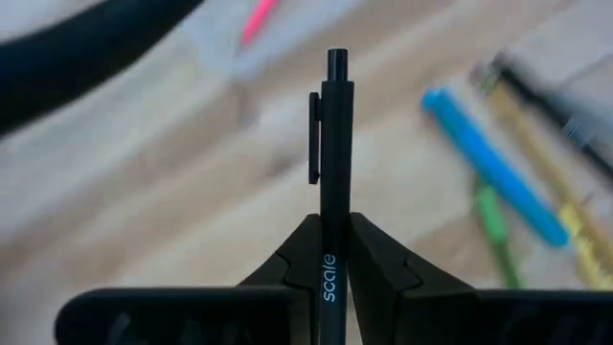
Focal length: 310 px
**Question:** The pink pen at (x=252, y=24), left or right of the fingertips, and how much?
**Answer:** Just about 2.1 inches to the left.

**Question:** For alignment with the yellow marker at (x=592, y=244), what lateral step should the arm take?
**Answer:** For the yellow marker at (x=592, y=244): 7.1 inches to the right.

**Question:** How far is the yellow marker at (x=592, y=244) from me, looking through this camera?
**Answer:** About 8.1 inches from the camera.

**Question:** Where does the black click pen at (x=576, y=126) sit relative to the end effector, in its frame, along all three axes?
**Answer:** Go 6.8 inches to the right, 0.6 inches up and 4.5 inches forward.

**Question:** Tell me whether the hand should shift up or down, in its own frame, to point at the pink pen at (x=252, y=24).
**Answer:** In the tool frame, pointing straight at the pink pen at (x=252, y=24) requires the gripper to move up.

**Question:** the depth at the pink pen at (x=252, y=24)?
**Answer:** About 9.3 inches from the camera.

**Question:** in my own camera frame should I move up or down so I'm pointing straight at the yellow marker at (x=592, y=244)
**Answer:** I'd say down.

